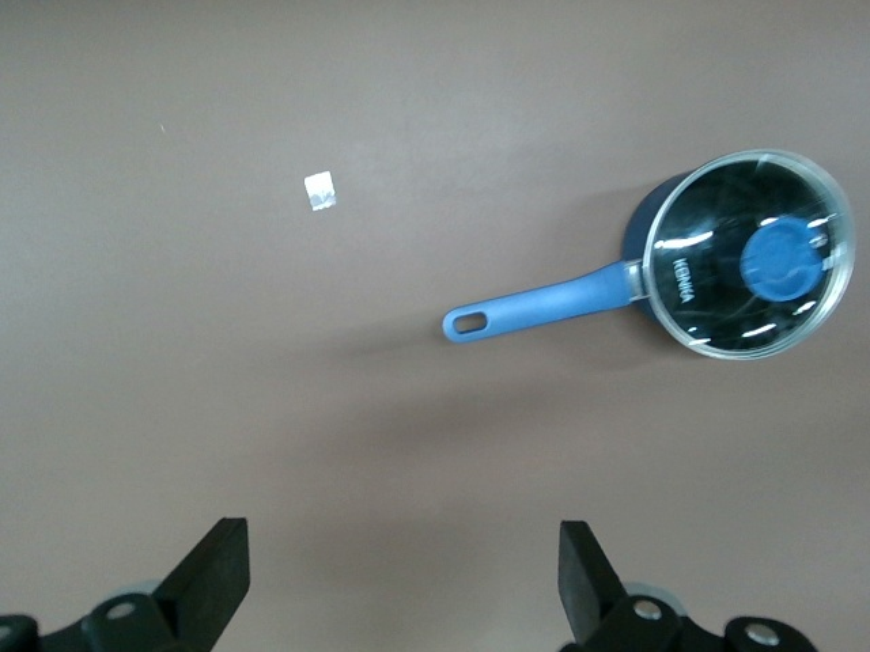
[request] From the tips of the fingers, how far forward along the approach axis is the pot handle at (600,291)?
[reply] 0.277 meters.
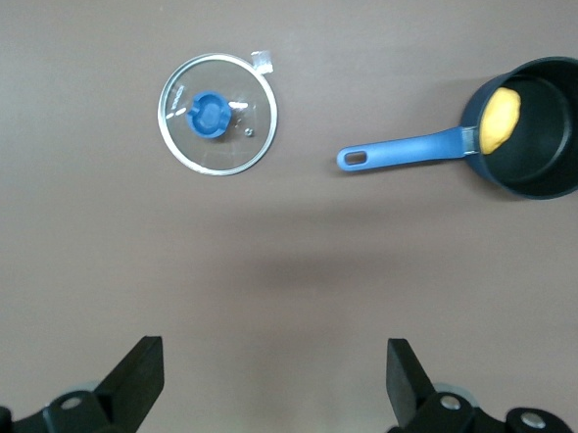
[request] From the tips of the fingers, how far forward along the approach axis is the pot handle at (453,143)?
[reply] 0.310 meters.
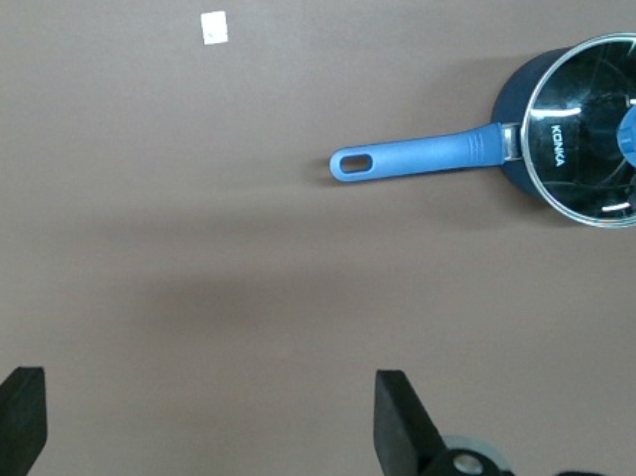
[request] From the tips of the fingers, how far forward along the approach axis is the pot handle at (481,145)?
[reply] 0.331 meters.
